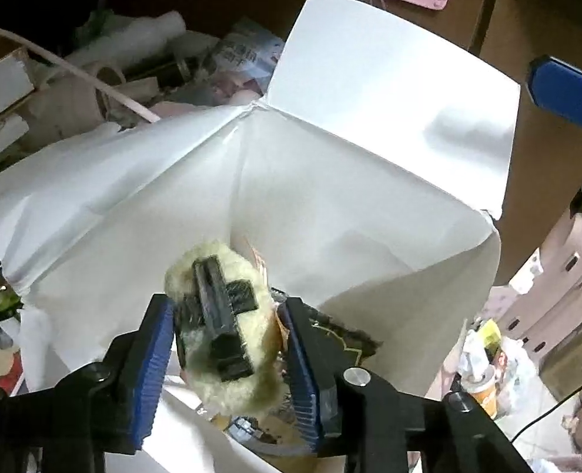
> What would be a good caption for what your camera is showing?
A gripper reaches into an open white box with a pale, fuzzy, black-marked item between its fingers.
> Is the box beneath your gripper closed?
No, its flaps are open and the inside is visible.
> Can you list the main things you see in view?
I see an open white box, a pale fuzzy item with black patches, dark gripper fingers, a brown surface and assorted clutter around the box.
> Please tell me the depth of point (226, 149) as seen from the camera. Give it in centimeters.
18.0 centimetres
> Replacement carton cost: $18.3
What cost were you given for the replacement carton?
$18.3
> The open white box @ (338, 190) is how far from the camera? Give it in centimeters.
20.5 centimetres
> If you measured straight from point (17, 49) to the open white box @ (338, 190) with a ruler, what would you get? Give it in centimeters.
26.1 centimetres
